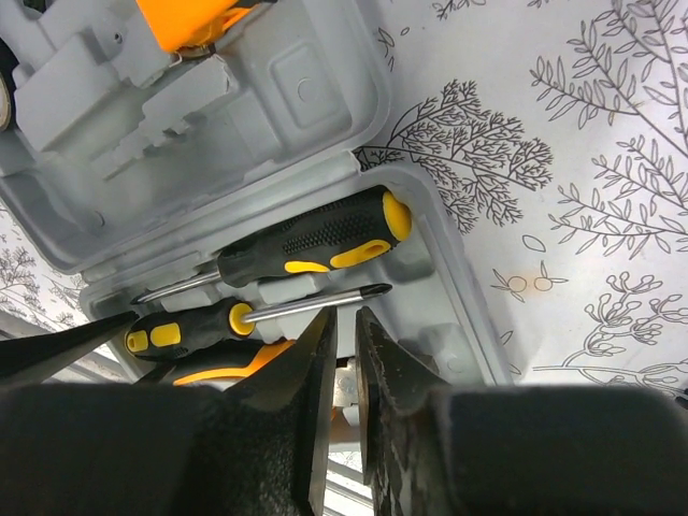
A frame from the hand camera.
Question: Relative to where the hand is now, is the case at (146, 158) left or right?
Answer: Left

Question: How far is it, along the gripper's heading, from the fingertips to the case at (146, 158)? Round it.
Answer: 7 cm

